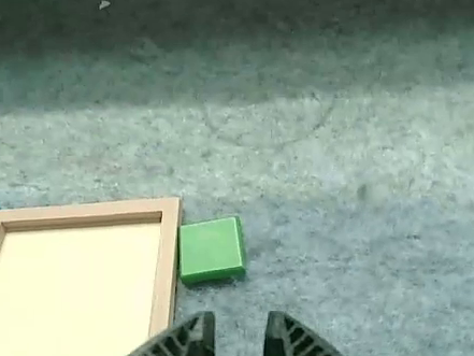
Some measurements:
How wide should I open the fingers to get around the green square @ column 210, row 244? 0.04 m
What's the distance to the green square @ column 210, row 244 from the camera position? 0.27 m
